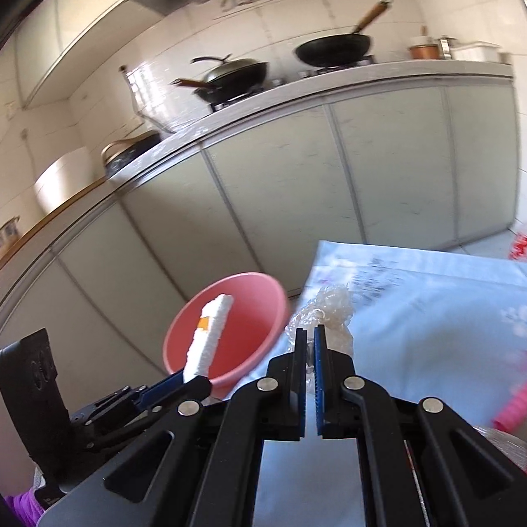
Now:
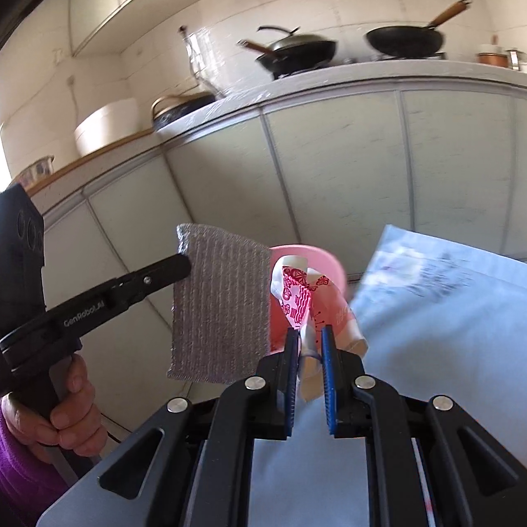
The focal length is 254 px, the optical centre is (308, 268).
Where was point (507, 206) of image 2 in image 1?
[453, 192]
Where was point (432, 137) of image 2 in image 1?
[366, 142]
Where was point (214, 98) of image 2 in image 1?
[158, 137]
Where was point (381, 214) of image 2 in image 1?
[329, 223]
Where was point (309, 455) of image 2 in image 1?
[273, 451]
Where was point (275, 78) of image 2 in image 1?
[212, 108]
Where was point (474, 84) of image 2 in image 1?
[402, 82]
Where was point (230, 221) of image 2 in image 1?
[190, 253]
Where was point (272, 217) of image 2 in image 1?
[228, 244]
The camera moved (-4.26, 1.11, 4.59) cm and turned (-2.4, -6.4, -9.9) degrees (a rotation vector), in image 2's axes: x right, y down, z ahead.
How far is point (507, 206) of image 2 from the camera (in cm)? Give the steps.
Match in image 1: (453, 192)
Lens distortion: too large to triangulate
Depth by eye ≈ 68.6 cm
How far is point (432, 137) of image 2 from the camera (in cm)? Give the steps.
Match in image 1: (366, 142)
Lens distortion: too large to triangulate
Depth by eye ≈ 60.9 cm
